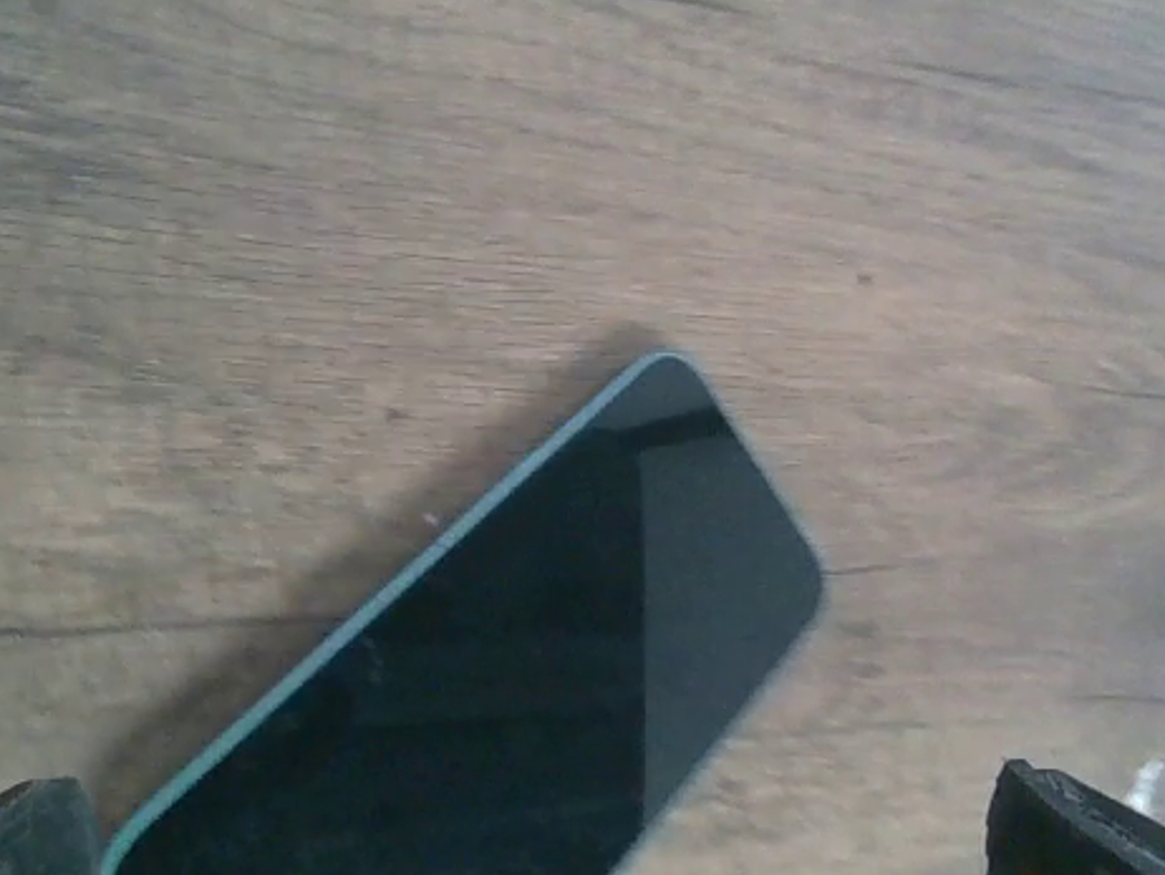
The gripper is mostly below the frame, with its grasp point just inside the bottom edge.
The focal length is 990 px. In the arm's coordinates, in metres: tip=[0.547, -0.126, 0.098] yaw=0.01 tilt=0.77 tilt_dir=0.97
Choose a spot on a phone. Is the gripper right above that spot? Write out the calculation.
Phone: pixel (364, 868)
Spot straight below the gripper: (321, 760)
Error right in the picture ≈ 0.009 m
Error up in the picture ≈ -0.018 m
Picture right, in the arm's axes = (cos(yaw), sin(yaw)) = (cos(0.01), sin(0.01)) = (1.000, 0.010)
Picture up, in the arm's axes = (-sin(yaw), cos(yaw)) = (-0.010, 1.000)
Move = error right × picture right + error up × picture up = 0.009 × (1.000, 0.010) + (-0.018) × (-0.010, 1.000) = (0.009, -0.018) m
New position = tip + move = (0.547, -0.126) + (0.009, -0.018) = (0.556, -0.144) m
Length of the move = √(0.009² + (-0.018)²) = 0.02012 m
Lined up (within 0.02 m)? 0.02012 ≥ 0.02, so no
